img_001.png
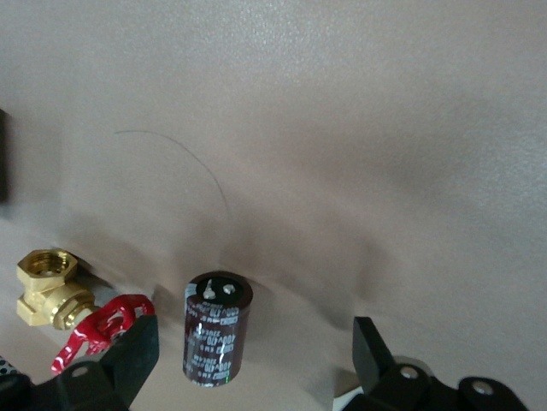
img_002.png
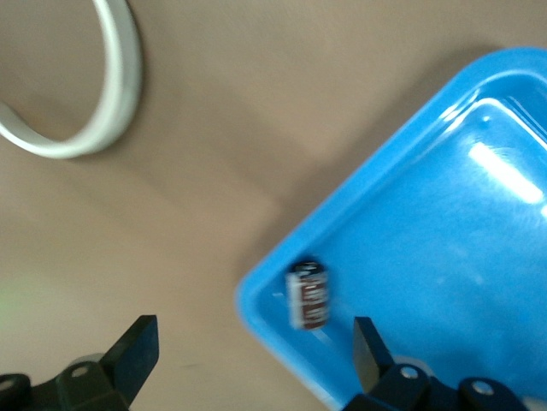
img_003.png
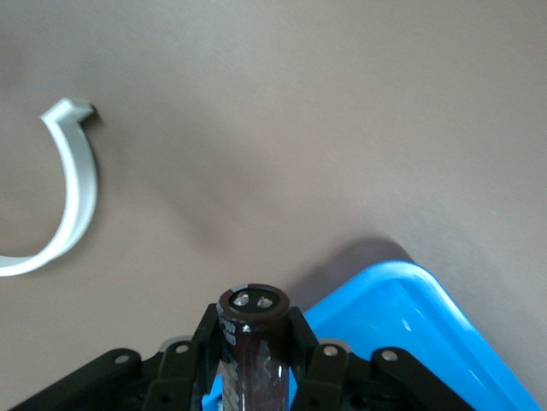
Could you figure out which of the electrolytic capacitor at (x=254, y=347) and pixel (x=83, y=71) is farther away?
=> pixel (x=83, y=71)
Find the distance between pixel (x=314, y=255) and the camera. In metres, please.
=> 0.272 metres
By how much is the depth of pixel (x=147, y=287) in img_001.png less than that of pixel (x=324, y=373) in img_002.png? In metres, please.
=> 0.098 metres
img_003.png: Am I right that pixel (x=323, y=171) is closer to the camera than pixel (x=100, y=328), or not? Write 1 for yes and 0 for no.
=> 1
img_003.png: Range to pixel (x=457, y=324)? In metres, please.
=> 0.241 metres
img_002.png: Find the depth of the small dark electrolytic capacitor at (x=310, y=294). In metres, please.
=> 0.253 metres
